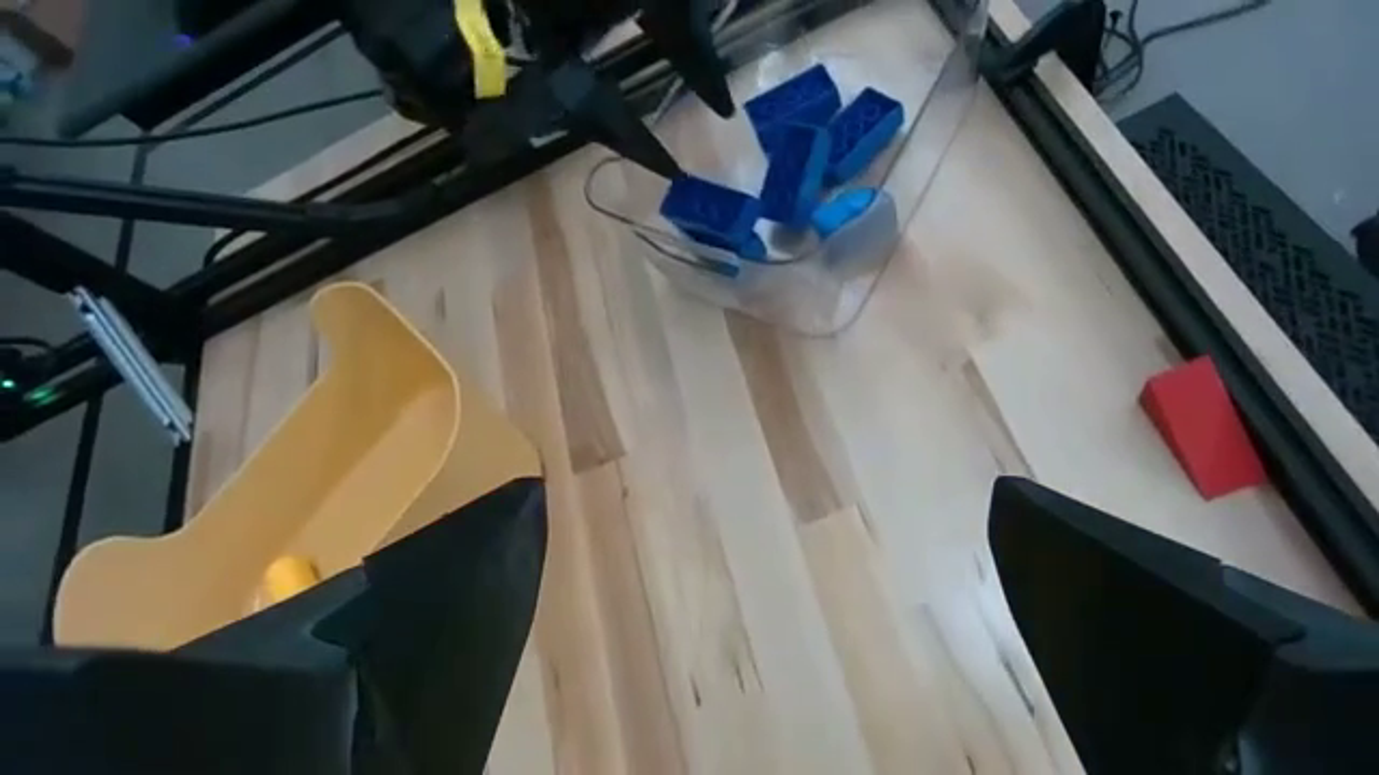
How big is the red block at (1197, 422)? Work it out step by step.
Physical span ≈ 6.6 cm
Opposite edges: (1170, 368), (1234, 492)
Span in the image = √((1234 - 1170)² + (492 - 368)²) = 140 px
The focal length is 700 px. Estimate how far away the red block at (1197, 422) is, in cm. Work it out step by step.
Depth = focal length · physical span / span in the image = 700 · 6.6 / 140 = 33.0 cm
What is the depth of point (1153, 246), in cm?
37.9
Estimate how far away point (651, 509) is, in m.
0.44
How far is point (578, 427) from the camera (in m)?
0.48
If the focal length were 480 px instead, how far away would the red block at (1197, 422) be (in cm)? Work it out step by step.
Depth = focal length · physical span / span in the image = 480 · 6.6 / 140 = 22.6 cm
